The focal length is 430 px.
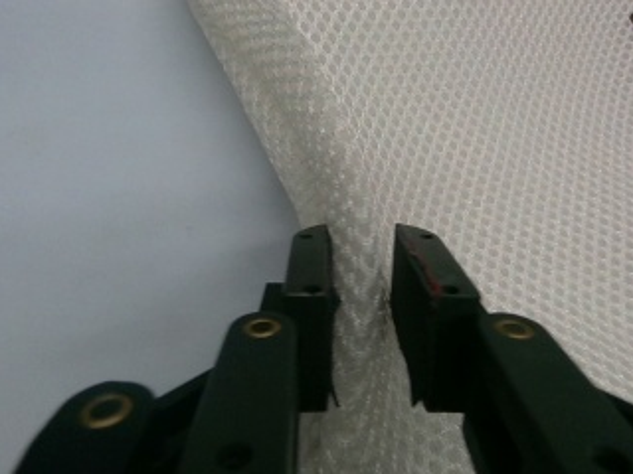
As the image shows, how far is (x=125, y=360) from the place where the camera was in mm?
107

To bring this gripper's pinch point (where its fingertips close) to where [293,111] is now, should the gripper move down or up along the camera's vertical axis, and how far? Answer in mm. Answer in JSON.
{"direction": "up", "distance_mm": 37}

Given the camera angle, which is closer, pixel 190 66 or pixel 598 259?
pixel 598 259

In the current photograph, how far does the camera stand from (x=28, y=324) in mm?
107

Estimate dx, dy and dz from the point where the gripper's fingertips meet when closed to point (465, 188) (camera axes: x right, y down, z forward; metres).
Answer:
(0.033, -0.022, 0.012)

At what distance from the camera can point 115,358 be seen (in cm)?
10.7

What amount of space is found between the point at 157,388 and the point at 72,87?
102 mm

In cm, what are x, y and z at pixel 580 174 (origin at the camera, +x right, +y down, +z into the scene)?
(8.6, -2.0, 13.8)

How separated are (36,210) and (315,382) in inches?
3.83

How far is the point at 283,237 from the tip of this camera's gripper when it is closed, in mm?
24

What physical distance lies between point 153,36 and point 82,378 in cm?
11.8

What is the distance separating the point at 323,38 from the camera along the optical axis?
0.140m

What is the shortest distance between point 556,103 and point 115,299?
160 millimetres

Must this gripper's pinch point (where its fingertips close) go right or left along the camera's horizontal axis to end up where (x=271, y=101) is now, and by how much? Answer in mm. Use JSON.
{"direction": "left", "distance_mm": 22}

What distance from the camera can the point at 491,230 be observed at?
0.388 ft

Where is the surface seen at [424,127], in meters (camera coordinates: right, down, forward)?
(0.034, -0.035, 0.135)

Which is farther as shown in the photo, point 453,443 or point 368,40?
point 368,40

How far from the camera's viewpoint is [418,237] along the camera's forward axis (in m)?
0.091

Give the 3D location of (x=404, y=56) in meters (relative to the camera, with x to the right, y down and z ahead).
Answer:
(0.030, -0.062, 0.146)

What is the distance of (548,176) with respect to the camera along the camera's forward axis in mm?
135

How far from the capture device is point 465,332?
0.238 ft

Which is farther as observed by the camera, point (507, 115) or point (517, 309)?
point (507, 115)

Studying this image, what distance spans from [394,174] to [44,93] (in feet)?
0.378

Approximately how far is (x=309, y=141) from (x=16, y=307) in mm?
85

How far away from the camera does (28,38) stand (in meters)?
0.148

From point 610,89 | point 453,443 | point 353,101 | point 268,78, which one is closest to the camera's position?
point 453,443

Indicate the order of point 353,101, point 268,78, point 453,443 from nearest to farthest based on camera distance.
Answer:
1. point 453,443
2. point 268,78
3. point 353,101
